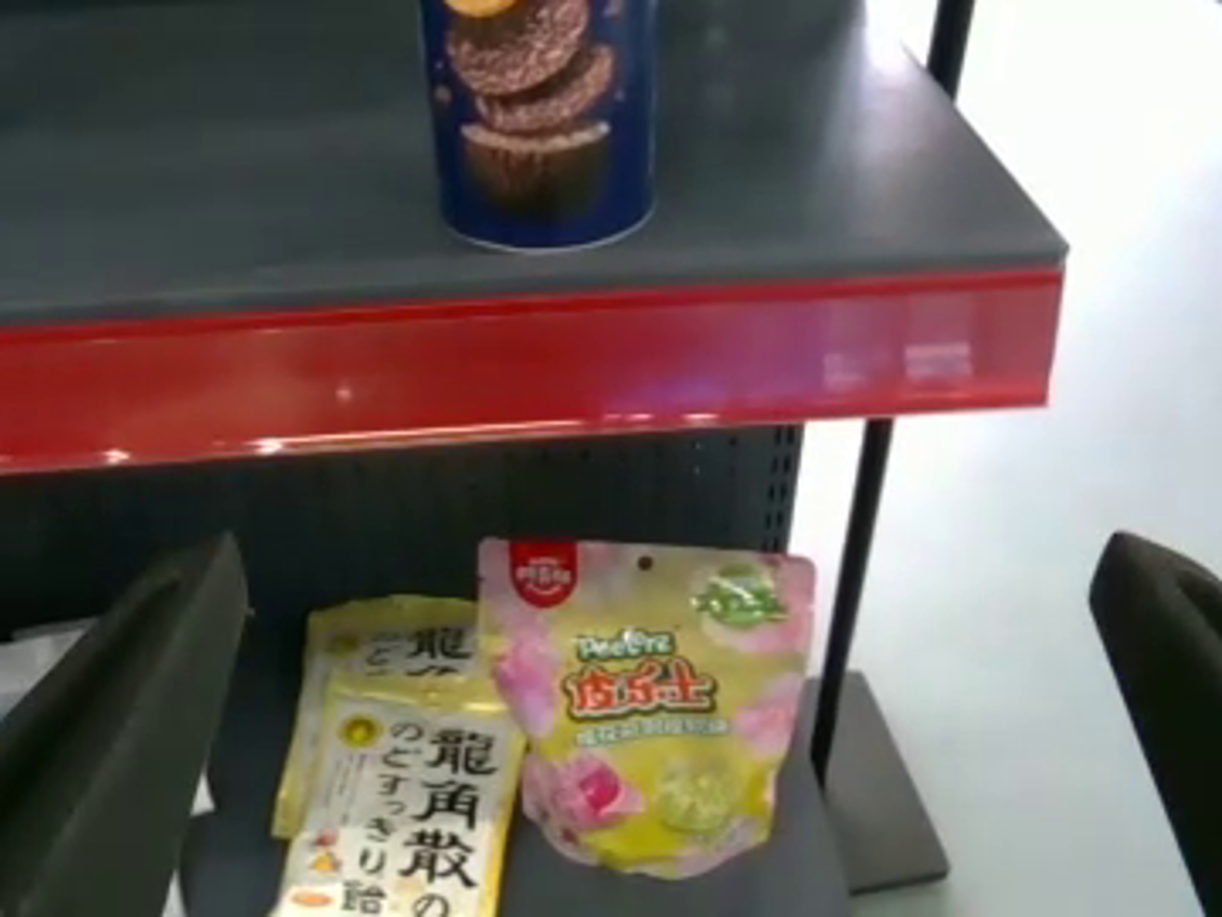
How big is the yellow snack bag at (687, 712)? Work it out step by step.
Real size ≈ 15.6 cm
Edges: (509, 703), (797, 719)
Size in the image = √((797 - 509)² + (719 - 703)²) = 288 px
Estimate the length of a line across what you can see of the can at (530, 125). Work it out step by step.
Real size ≈ 6.2 cm
Edges: (432, 125), (653, 125)
Size in the image = 653 - 432 = 221 px
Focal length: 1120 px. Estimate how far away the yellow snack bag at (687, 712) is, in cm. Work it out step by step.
Distance = focal length × real size / size in the image = 1120 × 15.6 / 288 = 60.7 cm
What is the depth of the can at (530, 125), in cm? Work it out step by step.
Distance = focal length × real size / size in the image = 1120 × 6.2 / 221 = 31.4 cm
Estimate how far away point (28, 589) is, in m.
0.80
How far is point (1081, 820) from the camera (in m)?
1.32
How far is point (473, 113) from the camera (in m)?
0.30
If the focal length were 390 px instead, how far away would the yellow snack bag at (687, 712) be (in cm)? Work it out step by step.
Distance = focal length × real size / size in the image = 390 × 15.6 / 288 = 21.1 cm
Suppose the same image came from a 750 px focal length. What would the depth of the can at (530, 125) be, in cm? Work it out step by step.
Distance = focal length × real size / size in the image = 750 × 6.2 / 221 = 21.0 cm
